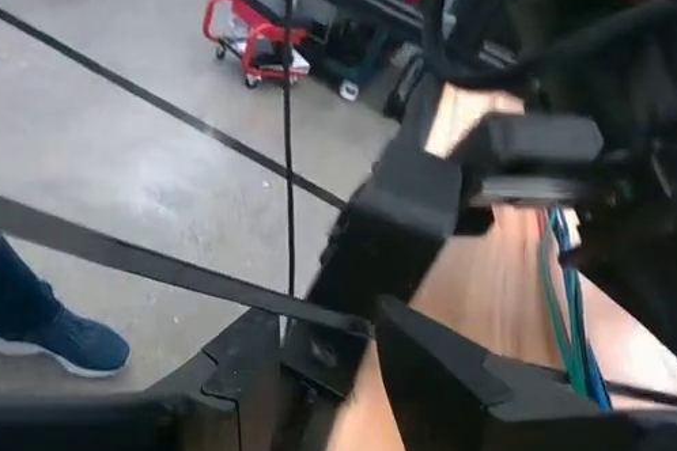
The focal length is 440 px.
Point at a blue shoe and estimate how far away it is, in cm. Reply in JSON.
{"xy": [80, 341], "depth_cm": 81.9}
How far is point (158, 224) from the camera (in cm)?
116.7
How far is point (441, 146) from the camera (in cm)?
29.7
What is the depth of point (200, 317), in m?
1.01
